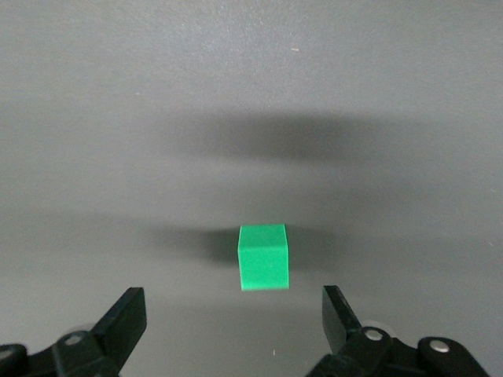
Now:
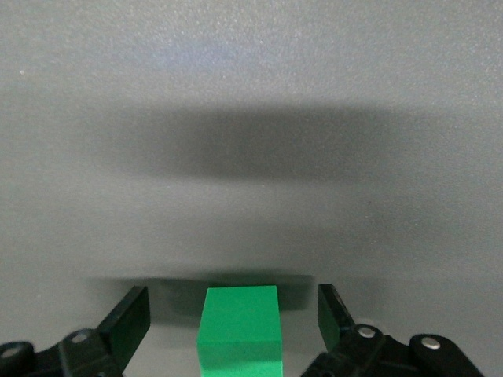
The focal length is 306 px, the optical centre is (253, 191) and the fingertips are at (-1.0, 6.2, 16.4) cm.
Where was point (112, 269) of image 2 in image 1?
[168, 222]
